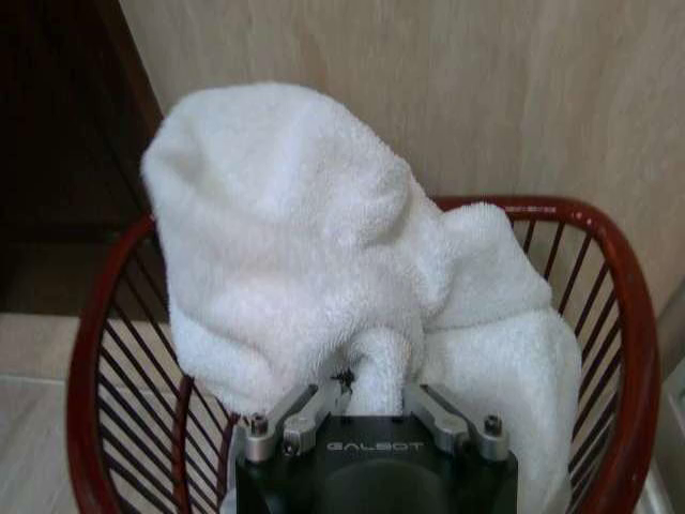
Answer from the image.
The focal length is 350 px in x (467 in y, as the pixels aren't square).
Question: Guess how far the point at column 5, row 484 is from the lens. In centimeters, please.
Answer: 61.9 centimetres

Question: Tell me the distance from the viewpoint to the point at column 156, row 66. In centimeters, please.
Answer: 29.3 centimetres

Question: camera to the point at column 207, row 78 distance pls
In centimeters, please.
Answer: 28.9 centimetres

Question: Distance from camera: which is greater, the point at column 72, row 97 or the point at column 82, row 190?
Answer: the point at column 82, row 190

